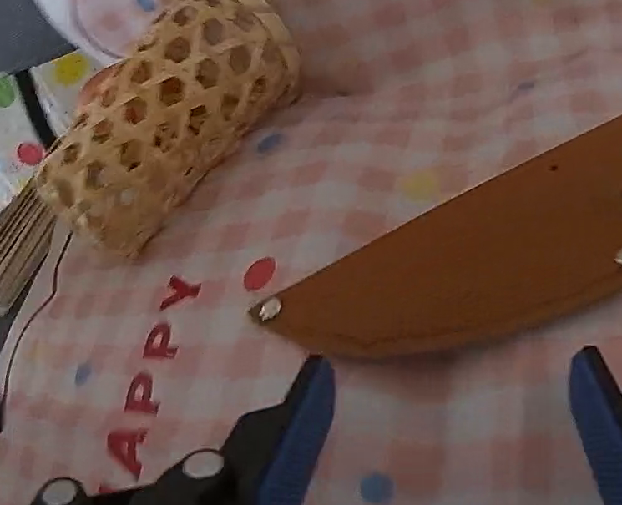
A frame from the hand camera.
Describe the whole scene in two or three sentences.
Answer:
A brown, leather-like piece with a pointed end and a metal rivet lies on a pink and white checked cloth with coloured dots and red lettering. A woven, basket-like object sits at the upper left, near some thin slats at the left edge. Two dark gripper fingers with blue inner pads reach in from the bottom of the view.
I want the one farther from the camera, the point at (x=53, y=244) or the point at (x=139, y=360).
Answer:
point at (x=53, y=244)
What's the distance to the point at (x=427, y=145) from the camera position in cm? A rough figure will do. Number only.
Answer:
22
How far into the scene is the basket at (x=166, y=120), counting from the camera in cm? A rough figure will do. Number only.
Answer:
22
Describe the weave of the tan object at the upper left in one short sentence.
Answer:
It has an open weave with roughly hexagonal holes.
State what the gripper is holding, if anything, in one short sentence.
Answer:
The gripper is open and doesn't appear to be holding anything.
